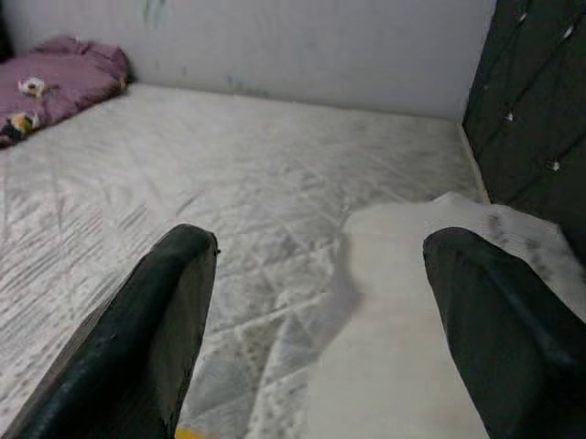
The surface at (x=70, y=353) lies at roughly 5.6 centimetres from the camera.
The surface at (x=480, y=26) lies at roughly 108.9 centimetres from the camera.
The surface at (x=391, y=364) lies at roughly 33.0 centimetres from the camera.
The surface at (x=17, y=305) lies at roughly 55.6 centimetres from the camera.
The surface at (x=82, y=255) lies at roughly 65.1 centimetres from the camera.
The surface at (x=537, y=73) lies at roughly 70.1 centimetres from the camera.
